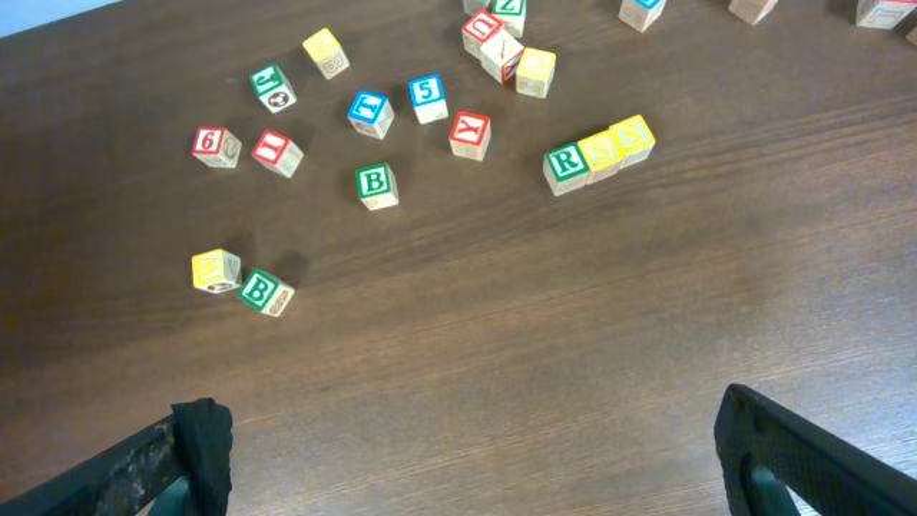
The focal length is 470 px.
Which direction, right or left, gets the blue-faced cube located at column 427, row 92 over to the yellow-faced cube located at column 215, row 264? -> Left.
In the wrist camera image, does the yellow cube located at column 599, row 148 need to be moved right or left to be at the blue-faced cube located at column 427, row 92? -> Left.
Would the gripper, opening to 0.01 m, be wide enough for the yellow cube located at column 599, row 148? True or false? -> False.
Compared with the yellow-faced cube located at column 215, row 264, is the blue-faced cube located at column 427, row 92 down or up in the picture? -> Up.
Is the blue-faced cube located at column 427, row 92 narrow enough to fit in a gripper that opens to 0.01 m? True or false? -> False.
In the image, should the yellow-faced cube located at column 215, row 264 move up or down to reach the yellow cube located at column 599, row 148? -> Up.
